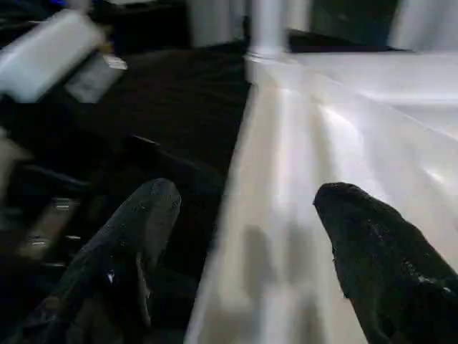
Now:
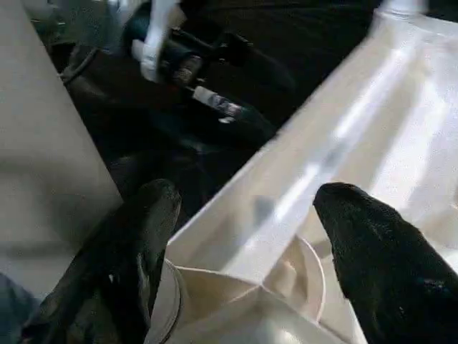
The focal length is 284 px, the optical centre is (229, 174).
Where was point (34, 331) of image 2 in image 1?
on the gripper
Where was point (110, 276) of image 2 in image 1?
on the gripper
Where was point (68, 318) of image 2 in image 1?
on the gripper
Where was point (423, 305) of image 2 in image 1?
on the gripper
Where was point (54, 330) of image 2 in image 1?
on the gripper
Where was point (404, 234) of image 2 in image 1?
on the gripper
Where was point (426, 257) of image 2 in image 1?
on the gripper
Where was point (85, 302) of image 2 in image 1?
on the gripper
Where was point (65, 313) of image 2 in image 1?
on the gripper
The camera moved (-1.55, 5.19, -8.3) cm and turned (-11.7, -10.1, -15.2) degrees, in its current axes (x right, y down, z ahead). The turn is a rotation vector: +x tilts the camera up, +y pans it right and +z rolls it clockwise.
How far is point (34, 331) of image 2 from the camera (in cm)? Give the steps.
Match in image 1: it moves with the camera, so can't triangulate
Estimated depth ≈ 5.2 cm
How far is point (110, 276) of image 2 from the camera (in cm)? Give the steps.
Match in image 1: it moves with the camera, so can't triangulate
Estimated depth ≈ 6.0 cm
